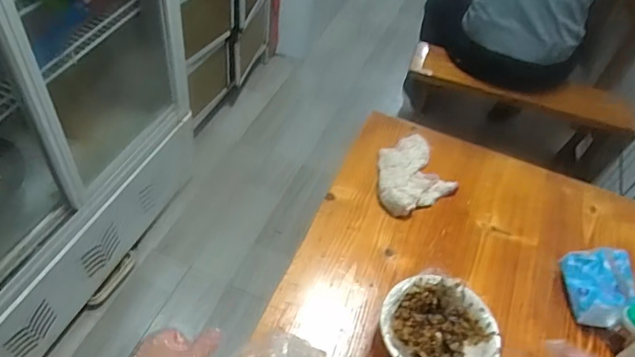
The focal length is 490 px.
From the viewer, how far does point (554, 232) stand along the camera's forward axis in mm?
928

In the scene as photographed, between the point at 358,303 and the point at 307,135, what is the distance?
4.201ft

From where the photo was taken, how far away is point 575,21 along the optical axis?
1512 mm

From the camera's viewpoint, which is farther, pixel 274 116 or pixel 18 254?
pixel 274 116

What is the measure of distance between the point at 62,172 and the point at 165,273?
521 millimetres

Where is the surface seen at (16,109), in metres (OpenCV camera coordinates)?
(-0.617, -0.141, 0.980)

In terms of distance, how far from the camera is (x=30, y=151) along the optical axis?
42.82 inches

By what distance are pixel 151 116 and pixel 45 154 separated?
1.098ft

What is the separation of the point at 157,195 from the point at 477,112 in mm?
1435

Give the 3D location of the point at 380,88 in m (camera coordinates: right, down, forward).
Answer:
(0.282, -0.405, 2.224)

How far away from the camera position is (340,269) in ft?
2.718

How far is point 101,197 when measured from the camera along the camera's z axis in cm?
127.4

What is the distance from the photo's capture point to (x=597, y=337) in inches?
31.15

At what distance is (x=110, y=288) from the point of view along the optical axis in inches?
56.01

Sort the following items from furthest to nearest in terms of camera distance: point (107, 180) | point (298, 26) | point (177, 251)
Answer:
point (298, 26) > point (177, 251) > point (107, 180)

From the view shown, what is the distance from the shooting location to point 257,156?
1902 mm

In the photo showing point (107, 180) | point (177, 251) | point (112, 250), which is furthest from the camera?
point (177, 251)

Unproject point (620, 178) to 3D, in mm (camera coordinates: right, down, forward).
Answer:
(976, 1, 1616)

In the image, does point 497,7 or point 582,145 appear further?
point 582,145

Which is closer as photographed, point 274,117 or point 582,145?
point 582,145

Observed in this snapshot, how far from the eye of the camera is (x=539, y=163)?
6.870 ft

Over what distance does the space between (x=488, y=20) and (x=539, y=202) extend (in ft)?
2.823

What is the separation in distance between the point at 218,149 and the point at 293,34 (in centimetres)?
76.4
